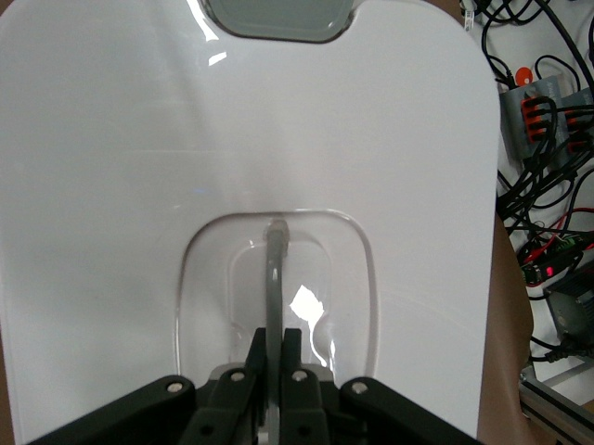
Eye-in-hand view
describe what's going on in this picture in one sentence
a black gripper is holding a thin grey bar over a shiny white surface with a rounded recess, with a mess of wires and electronics off to the right.
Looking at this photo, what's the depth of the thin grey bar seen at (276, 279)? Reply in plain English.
The distance from the camera to the thin grey bar seen at (276, 279) is 14.7 cm.
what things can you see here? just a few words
glossy white panel, black gripper, grey bar, tangled cables
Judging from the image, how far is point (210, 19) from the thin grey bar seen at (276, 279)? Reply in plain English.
Point (210, 19) and the thin grey bar seen at (276, 279) sit about 10.8 cm from each other.
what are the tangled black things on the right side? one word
cables
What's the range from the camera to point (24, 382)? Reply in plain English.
The scene depth at point (24, 382) is 15.0 cm.
